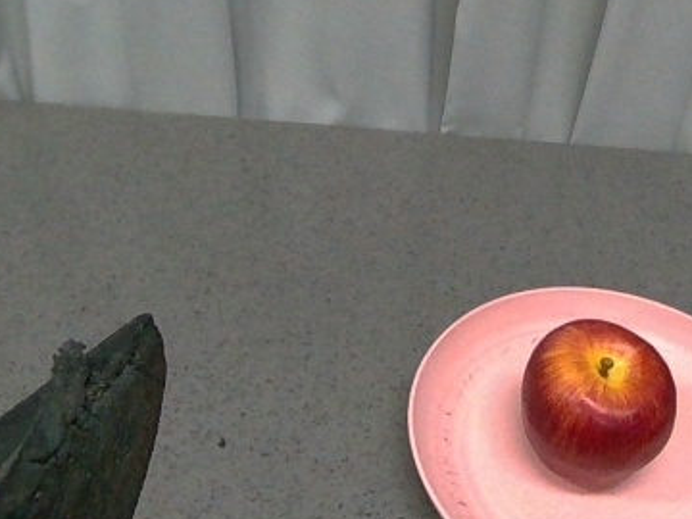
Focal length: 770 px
* **point (471, 135) observed depth (cm):** 74.7
* **point (594, 337) distance from lens (cm):** 40.2
* **distant one of point (110, 268), point (448, 487):** point (110, 268)
* **point (131, 37) z distance from camera (cm):** 74.0
* **estimated 3D distance, point (131, 37) to point (110, 268) (cm):** 27.5
* **distance camera to point (368, 100) (cm):** 74.5
* **point (554, 198) depth (cm):** 65.6
